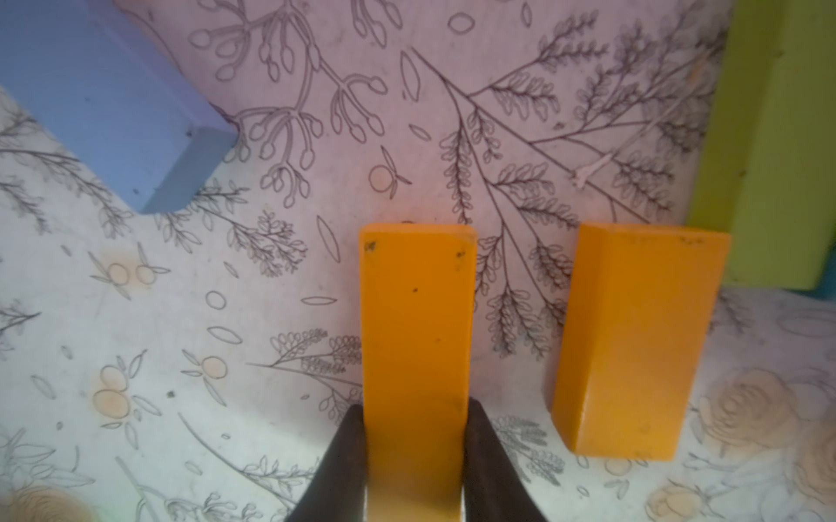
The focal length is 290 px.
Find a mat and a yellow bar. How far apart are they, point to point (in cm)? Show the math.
Mat: at (317, 135), depth ≈ 8.2 cm
Yellow bar: at (416, 316), depth ≈ 7.5 cm
Gap in the image plane ≈ 5.3 cm
Depth gap = 8.2 - 7.5 = 0.7 cm
Straight-line distance = √(gap in the image plane² + depth gap²) = √(5.3² + 0.7²) = 5.3 cm
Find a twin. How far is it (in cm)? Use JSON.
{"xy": [633, 339], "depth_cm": 7.4}
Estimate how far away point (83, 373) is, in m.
0.101
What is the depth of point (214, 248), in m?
0.090
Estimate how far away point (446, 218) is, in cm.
8.5
